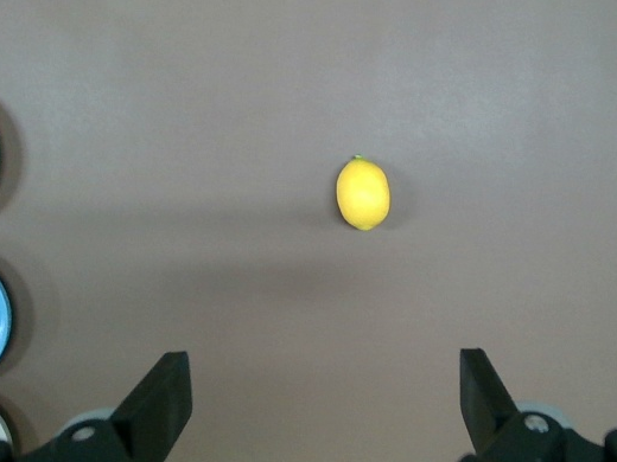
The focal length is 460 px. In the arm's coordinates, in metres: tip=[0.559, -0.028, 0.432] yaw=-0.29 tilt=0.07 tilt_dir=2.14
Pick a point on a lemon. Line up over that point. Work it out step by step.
Lemon: pixel (362, 190)
Going straight down, the gripper lands at: (362, 216)
Error right in the picture ≈ 0.001 m
Error up in the picture ≈ 0.033 m
Picture right, in the arm's axes = (cos(yaw), sin(yaw)) = (cos(-0.29), sin(-0.29)) = (0.958, -0.286)
Picture up, in the arm's axes = (-sin(yaw), cos(yaw)) = (0.286, 0.958)
Move = error right · picture right + error up · picture up = 0.001 · (0.958, -0.286) + 0.033 · (0.286, 0.958) = (0.010, 0.031) m
Goal = tip + move = (0.559, -0.028) + (0.010, 0.031) = (0.569, 0.003) m
Length of the move = √(0.010² + 0.031²) = 0.033 m
Lined up before the move (within 0.02 m)? 0.033 ≥ 0.02, so no
